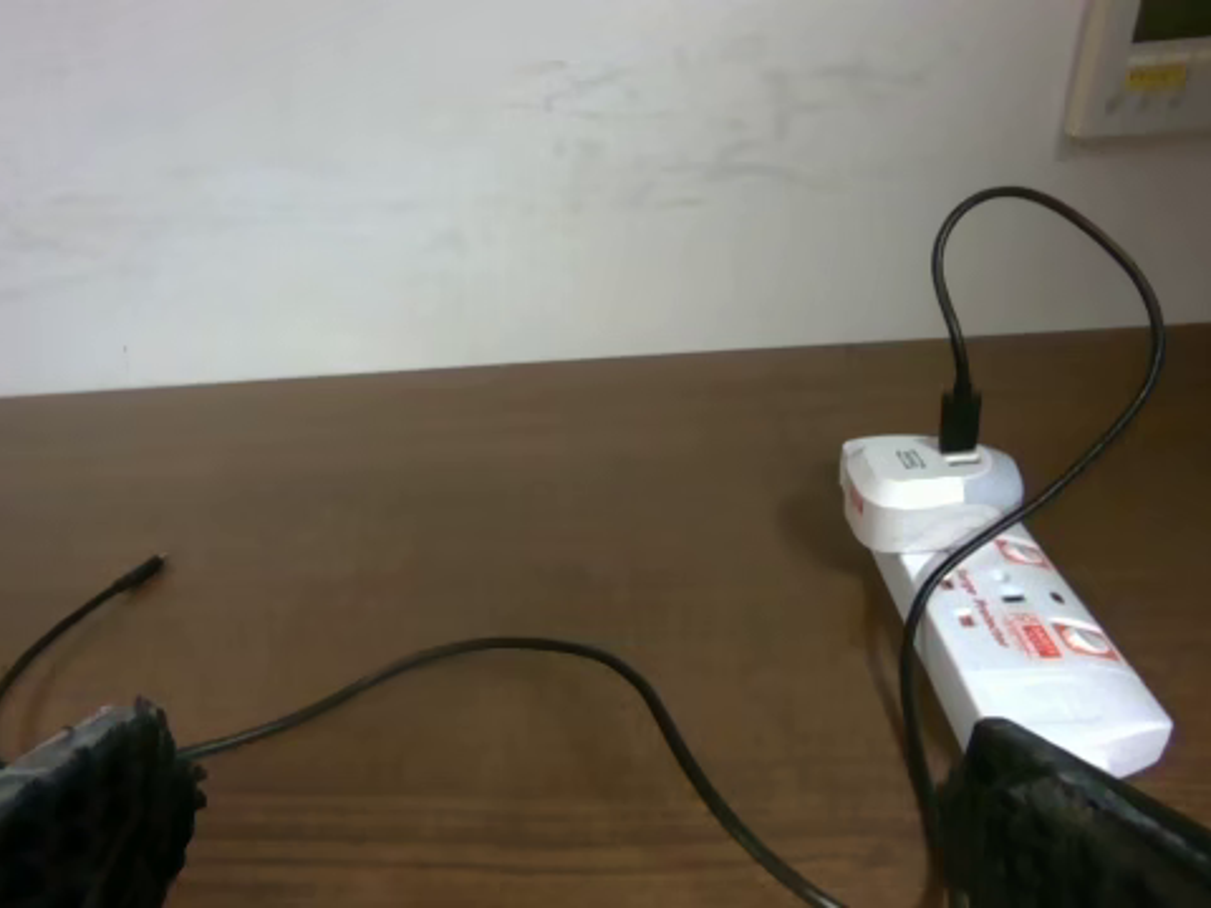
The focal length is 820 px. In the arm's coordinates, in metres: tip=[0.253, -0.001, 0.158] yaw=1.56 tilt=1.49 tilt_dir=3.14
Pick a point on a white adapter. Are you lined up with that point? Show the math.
White adapter: pixel (1025, 664)
Going straight down, the gripper lands: below the image
Offset right in the image ≈ 0.150 m
Offset up in the image ≈ 0.155 m
Image right, in the arm's axes = (cos(yaw), sin(yaw)) = (cos(1.56), sin(1.56)) = (0.011, 1.000)
Image up, in the arm's axes = (-sin(yaw), cos(yaw)) = (-1.000, 0.011)
Move = offset right × image right + offset up × image up = 0.150 × (0.011, 1.000) + 0.155 × (-1.000, 0.011) = (-0.153, 0.152) m
Target = tip + move = (0.253, -0.001) + (-0.153, 0.152) = (0.100, 0.151) m
Distance to move = √((-0.153)² + 0.152²) = 0.216 m
Lined up (within 0.02 m)? 0.216 ≥ 0.02, so no
